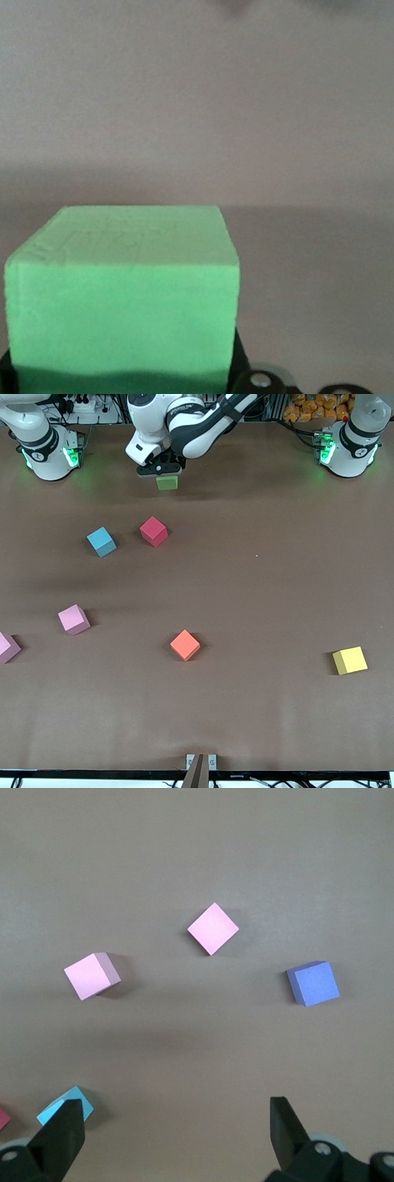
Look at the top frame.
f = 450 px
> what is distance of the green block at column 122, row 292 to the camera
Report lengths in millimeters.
Its depth is about 103 millimeters.
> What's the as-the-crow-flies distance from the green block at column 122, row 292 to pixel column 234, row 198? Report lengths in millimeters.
roughly 143 millimeters
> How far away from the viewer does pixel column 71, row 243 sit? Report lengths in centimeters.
It's 11.6 centimeters away.
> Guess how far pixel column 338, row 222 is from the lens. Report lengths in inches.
Close to 9.6 inches.
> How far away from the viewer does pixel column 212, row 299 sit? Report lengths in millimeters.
Roughly 106 millimeters from the viewpoint.
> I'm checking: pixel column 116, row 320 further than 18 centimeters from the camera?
no
